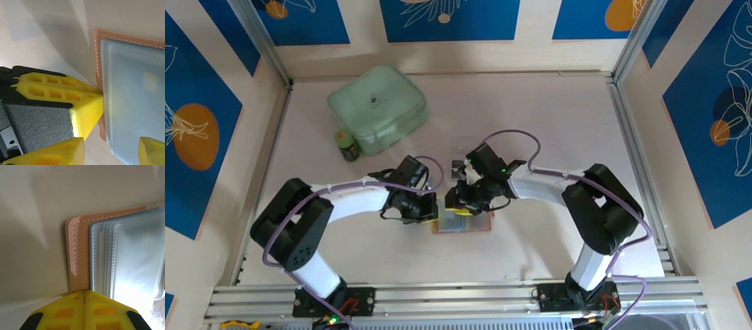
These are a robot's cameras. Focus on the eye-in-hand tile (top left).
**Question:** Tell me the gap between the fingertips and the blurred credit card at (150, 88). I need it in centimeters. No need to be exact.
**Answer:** 4

